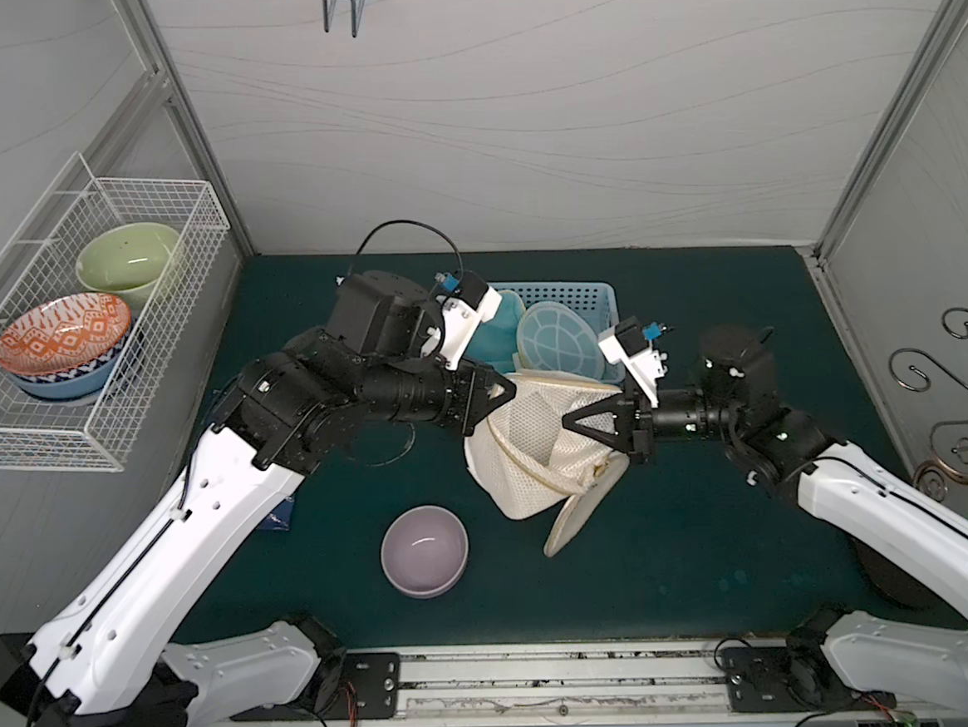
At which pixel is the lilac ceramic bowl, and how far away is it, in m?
(424, 547), 0.848 m
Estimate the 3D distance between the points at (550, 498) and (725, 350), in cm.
25.2
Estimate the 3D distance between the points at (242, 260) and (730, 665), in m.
1.10
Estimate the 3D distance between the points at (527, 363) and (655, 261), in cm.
42.2
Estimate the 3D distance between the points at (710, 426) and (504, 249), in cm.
67.3
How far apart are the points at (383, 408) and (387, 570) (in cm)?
38.2
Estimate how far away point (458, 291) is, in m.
0.56
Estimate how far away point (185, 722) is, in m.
0.43
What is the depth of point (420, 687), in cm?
76.4
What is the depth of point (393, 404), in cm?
51.7
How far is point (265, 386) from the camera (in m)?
0.44
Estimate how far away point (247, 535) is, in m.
0.44
